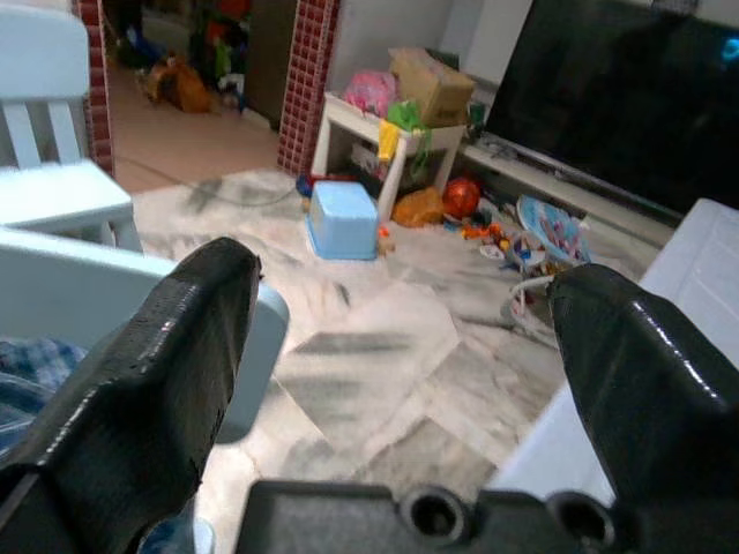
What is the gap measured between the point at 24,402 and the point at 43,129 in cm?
107.1

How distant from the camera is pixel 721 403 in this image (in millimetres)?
61

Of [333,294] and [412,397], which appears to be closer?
[412,397]

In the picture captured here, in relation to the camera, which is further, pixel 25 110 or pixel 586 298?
pixel 25 110

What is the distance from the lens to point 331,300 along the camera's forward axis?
1.35 meters

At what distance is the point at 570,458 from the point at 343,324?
109.5 cm

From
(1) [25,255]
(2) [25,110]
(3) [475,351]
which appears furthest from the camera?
(3) [475,351]

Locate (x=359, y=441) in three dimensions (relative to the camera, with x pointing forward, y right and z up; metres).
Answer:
(1.003, -0.024, -0.361)

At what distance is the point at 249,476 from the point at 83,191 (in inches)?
28.36

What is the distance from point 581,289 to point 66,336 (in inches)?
17.09

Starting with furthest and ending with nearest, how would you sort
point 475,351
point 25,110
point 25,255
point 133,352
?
point 475,351, point 25,110, point 25,255, point 133,352

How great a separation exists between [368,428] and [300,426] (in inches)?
5.94

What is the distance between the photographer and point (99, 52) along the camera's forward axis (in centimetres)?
111.6

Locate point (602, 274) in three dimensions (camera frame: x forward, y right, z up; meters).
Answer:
(0.087, 0.043, 0.000)

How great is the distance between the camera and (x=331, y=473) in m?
0.93

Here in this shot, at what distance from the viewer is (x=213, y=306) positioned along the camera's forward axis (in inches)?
2.92

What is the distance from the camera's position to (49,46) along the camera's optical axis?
1.00m

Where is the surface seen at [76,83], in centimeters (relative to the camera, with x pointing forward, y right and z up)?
(106.9, -67.2, 43.2)

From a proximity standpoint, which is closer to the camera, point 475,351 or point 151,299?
point 151,299

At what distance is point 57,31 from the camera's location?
3.295 feet

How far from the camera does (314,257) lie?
1.50m

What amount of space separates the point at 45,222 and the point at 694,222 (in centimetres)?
112.5

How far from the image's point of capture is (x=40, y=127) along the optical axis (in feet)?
3.53
